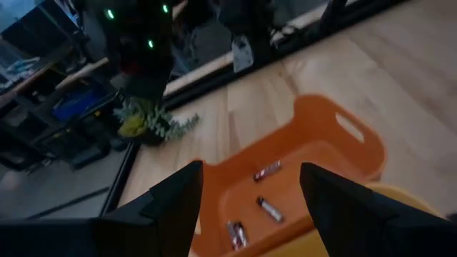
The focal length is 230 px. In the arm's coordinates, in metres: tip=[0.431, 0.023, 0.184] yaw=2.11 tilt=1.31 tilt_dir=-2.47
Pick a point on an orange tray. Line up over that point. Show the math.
Orange tray: pixel (303, 182)
Going straight down, the gripper lands: below the picture
Gap right in the picture ≈ 0.021 m
Gap up in the picture ≈ -0.006 m (measured in the arm's xy plane; from this camera angle, the point appears above the landing spot)
Picture right, in the arm's axes = (cos(yaw), sin(yaw)) = (cos(2.11), sin(2.11)) = (-0.513, 0.858)
Picture up, in the arm's axes = (-sin(yaw), cos(yaw)) = (-0.858, -0.513)
Move = gap right × picture right + gap up × picture up = 0.021 × (-0.513, 0.858) + (-0.006) × (-0.858, -0.513) = (-0.006, 0.021) m
Goal = tip + move = (0.431, 0.023) + (-0.006, 0.021) = (0.425, 0.044) m
Distance to move = √((-0.006)² + 0.021²) = 0.022 m
Lined up before the move (within 0.02 m)? 0.022 ≥ 0.02, so no
